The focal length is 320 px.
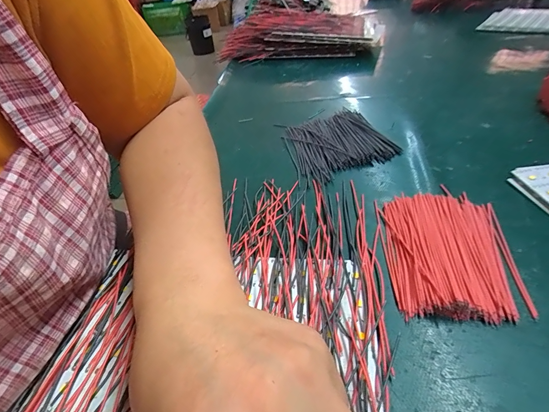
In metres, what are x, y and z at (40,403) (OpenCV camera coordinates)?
(-0.135, 0.114, 0.186)

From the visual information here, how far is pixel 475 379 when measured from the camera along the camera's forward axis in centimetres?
17.9

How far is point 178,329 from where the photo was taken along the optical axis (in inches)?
5.42

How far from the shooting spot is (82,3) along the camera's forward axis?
180 millimetres

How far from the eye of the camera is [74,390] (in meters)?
0.192

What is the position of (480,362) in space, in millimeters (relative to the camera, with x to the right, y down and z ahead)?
(121, 91, 187)

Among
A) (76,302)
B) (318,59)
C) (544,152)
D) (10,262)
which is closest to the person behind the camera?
(10,262)

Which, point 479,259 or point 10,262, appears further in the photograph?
point 479,259

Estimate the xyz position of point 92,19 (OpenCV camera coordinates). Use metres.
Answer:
(-0.105, -0.108, 0.187)

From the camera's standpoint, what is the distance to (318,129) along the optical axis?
43.2cm

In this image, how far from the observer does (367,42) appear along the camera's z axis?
668 mm

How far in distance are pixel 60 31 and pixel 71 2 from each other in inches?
0.64

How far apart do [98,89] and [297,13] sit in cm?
80.1

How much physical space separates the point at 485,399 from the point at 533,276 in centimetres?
10.6

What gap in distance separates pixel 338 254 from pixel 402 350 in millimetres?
84

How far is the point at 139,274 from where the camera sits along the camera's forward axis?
0.174 m

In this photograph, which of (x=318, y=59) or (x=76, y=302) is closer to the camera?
(x=76, y=302)

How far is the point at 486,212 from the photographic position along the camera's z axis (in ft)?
0.917

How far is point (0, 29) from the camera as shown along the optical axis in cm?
13.8

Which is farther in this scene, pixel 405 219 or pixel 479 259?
pixel 405 219

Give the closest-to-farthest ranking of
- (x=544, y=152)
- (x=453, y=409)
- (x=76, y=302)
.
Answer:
(x=453, y=409) → (x=76, y=302) → (x=544, y=152)

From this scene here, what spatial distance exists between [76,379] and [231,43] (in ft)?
2.418

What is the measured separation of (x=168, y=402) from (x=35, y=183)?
0.130 meters
